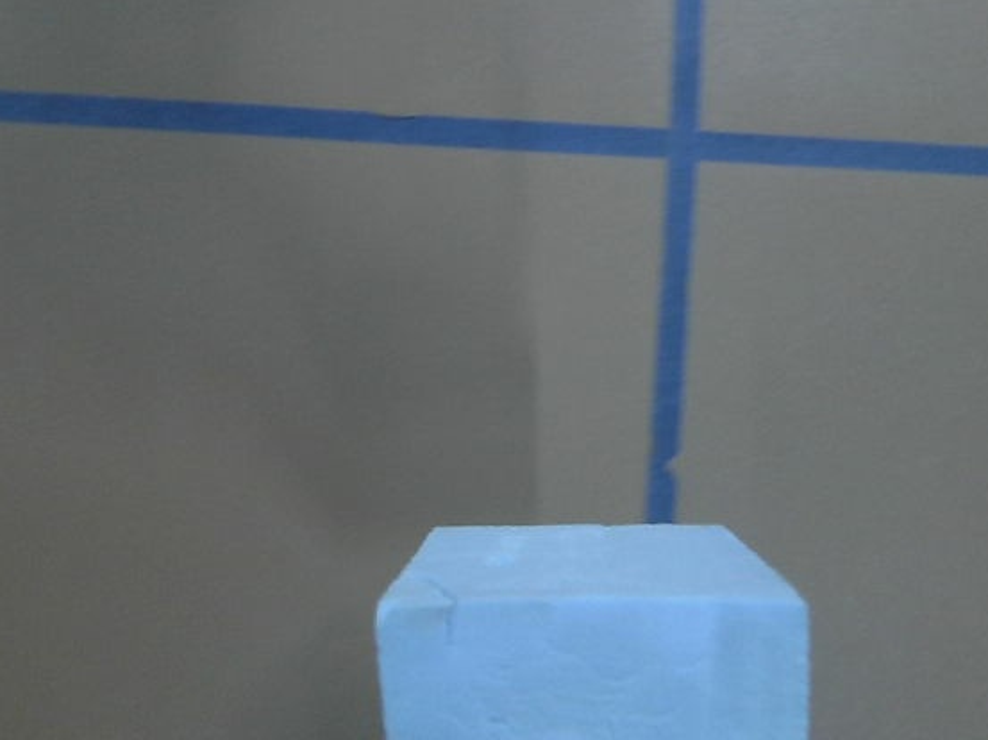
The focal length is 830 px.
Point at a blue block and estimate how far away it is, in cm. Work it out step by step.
Location: (535, 631)
Opposite edges: (377, 632), (806, 632)
Apparent size = 806 - 377 = 429 px
True size ≈ 6.5 cm
Depth = focal length · true size / apparent size = 830 · 6.5 / 429 = 12.6 cm
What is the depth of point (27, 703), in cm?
25.4
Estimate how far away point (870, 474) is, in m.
0.266
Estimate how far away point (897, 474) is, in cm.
26.7
